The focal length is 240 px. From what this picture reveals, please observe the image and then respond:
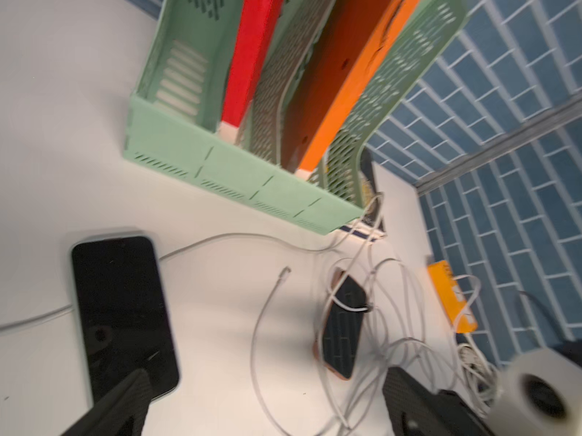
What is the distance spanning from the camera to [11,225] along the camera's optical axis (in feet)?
0.617

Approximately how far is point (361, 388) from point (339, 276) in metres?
0.156

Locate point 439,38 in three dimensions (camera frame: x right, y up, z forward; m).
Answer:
(0.195, 0.222, 0.358)

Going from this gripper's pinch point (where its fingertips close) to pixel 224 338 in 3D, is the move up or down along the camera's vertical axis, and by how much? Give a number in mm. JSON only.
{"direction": "down", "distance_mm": 75}

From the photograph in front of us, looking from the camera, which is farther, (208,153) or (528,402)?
(208,153)

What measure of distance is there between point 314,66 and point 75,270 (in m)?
0.353

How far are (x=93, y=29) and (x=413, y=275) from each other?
72.1 centimetres

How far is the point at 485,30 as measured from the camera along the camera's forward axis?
18.98 inches

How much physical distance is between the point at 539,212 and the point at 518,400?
0.637 m

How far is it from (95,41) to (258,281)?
1.203 ft

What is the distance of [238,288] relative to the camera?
0.301 m

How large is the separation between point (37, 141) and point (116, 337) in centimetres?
20.1

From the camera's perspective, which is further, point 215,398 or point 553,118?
point 553,118

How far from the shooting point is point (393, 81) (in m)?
0.402

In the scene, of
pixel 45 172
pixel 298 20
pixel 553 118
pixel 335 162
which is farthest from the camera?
pixel 553 118

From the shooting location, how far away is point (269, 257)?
13.76 inches

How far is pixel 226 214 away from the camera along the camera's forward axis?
1.091 feet

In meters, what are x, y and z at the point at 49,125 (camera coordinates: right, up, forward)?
(-0.254, 0.091, 0.236)

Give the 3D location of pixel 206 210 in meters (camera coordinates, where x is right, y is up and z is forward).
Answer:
(-0.115, 0.008, 0.315)

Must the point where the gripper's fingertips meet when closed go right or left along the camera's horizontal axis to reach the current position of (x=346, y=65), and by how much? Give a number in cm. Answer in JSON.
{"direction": "right", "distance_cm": 5.9}

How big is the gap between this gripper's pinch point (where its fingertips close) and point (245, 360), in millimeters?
212

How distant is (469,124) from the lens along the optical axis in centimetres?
65.2

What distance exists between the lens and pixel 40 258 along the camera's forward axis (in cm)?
19.2

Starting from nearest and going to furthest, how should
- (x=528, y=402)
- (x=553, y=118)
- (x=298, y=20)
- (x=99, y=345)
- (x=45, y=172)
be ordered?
1. (x=528, y=402)
2. (x=99, y=345)
3. (x=45, y=172)
4. (x=298, y=20)
5. (x=553, y=118)

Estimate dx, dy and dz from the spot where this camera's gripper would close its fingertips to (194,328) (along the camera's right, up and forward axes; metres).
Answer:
(-0.097, -0.058, 0.160)

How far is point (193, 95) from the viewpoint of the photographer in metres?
0.373
